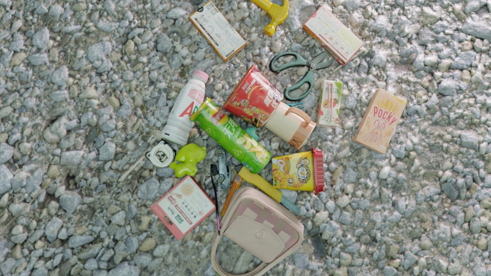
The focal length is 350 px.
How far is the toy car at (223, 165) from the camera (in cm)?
90.5
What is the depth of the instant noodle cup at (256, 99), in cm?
88.5
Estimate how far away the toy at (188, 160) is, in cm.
89.7
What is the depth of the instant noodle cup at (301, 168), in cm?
88.9
